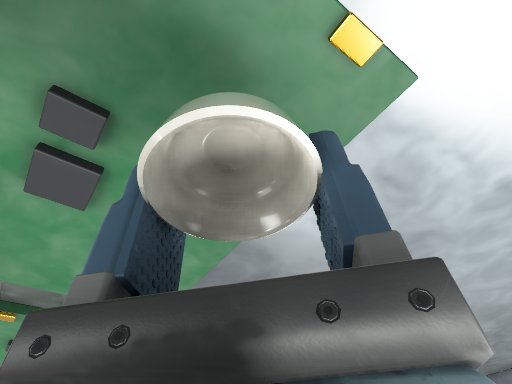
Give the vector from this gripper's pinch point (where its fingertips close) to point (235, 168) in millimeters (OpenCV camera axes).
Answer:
(-2, -5, -8)

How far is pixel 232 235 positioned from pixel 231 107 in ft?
0.182

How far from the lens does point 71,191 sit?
29.0 centimetres

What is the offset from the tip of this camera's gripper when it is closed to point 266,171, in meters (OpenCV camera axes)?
(0.010, -0.004, -0.009)

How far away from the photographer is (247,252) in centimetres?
43.1

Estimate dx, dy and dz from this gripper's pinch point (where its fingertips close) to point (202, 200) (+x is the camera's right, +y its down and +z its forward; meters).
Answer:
(-0.015, 0.008, -0.008)

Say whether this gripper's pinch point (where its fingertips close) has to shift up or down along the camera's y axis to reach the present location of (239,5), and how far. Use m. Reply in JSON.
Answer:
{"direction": "up", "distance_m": 0.117}

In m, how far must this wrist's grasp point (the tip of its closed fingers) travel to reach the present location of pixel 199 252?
0.283

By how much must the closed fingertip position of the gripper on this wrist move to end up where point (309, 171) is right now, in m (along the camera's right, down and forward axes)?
(0.024, -0.002, -0.032)

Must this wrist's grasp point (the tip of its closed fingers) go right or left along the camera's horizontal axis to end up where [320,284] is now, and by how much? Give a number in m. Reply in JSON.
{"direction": "right", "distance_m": 0.020}

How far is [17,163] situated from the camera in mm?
279

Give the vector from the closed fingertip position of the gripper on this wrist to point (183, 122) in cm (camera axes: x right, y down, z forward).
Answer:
(-1.3, -1.4, -4.9)

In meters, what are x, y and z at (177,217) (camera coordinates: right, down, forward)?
(-0.029, 0.009, 0.112)

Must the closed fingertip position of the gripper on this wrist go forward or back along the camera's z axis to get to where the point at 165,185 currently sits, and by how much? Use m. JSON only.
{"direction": "back", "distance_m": 0.022}

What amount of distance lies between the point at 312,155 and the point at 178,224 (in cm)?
5.5

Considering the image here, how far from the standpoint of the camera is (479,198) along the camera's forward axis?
37.5cm

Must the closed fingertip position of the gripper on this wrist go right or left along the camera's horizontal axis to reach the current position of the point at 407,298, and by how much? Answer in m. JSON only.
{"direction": "right", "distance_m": 0.036}

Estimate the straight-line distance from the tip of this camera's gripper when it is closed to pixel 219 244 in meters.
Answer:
0.265

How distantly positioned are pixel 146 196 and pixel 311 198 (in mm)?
55

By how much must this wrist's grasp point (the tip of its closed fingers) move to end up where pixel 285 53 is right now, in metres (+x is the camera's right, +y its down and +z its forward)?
(0.028, -0.096, 0.091)
